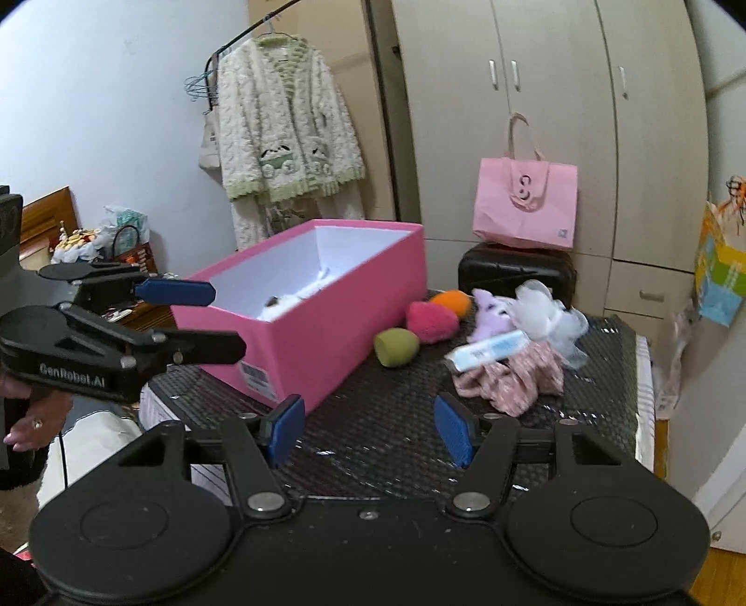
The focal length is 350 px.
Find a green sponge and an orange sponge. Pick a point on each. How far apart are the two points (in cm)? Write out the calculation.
Green sponge: pixel (395, 346), depth ≈ 36.1 cm
Orange sponge: pixel (457, 301), depth ≈ 42.0 cm
Difference in the image plane ≈ 9.6 cm
Depth difference = 42.0 − 36.1 = 5.9 cm
Total distance = √(difference in the image plane² + depth difference²) = √(9.6² + 5.9²) = 11.3 cm
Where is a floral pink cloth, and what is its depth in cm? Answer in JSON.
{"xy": [511, 388], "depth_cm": 28.2}
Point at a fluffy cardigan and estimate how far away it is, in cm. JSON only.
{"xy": [288, 141], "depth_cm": 104.8}
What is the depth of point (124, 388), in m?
0.111
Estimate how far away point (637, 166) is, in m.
0.738
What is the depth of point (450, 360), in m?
0.322
